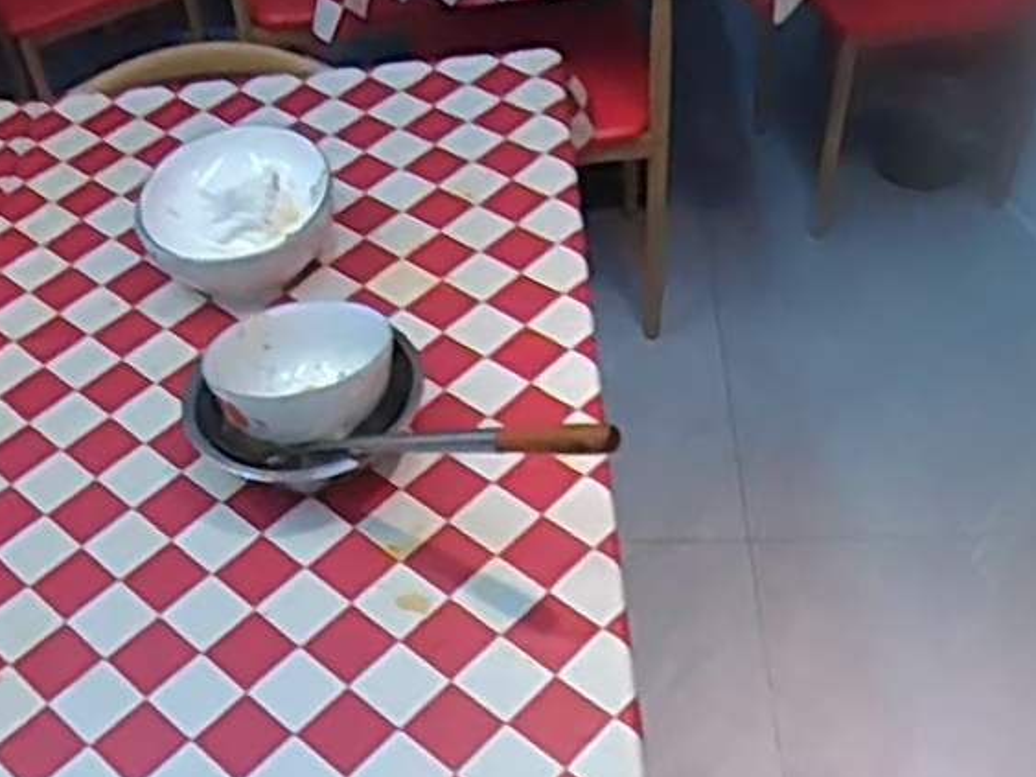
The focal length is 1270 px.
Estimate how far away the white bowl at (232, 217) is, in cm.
121.4
